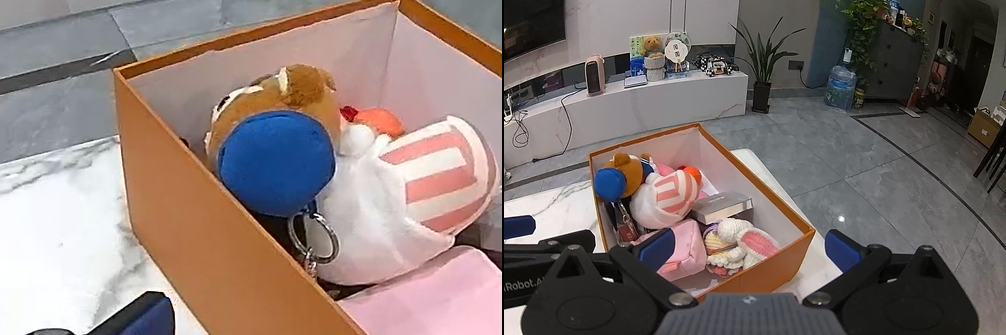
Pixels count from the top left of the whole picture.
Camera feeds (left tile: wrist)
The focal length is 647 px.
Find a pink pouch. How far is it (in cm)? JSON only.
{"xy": [445, 323], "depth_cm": 29.4}
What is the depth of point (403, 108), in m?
0.468
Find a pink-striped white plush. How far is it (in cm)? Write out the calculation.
Position in the image: (411, 195)
Opposite edges: (420, 129), (474, 220)
Span in the image = sqrt((474 - 420)^2 + (220 - 129)^2) = 106 px
True span ≈ 5.1 cm
Distance from the camera = focal length * true span / span in the image = 647 * 5.1 / 106 = 31.1 cm
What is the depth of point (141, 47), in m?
1.267
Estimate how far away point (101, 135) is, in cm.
104.7
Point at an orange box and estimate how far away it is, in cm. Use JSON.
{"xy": [247, 253], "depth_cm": 25.6}
